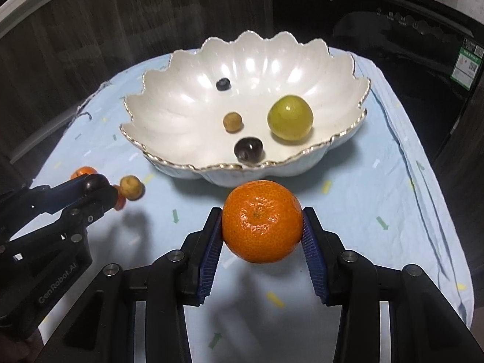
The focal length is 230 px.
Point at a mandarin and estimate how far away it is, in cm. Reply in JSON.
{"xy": [261, 213], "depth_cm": 10.2}
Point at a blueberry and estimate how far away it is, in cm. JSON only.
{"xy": [247, 148], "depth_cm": 22.0}
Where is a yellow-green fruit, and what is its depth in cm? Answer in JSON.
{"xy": [290, 119], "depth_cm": 22.1}
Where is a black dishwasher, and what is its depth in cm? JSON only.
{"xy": [428, 49], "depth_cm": 29.9}
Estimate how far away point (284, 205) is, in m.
0.105
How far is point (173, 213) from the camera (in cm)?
20.2
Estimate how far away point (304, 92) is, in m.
0.306
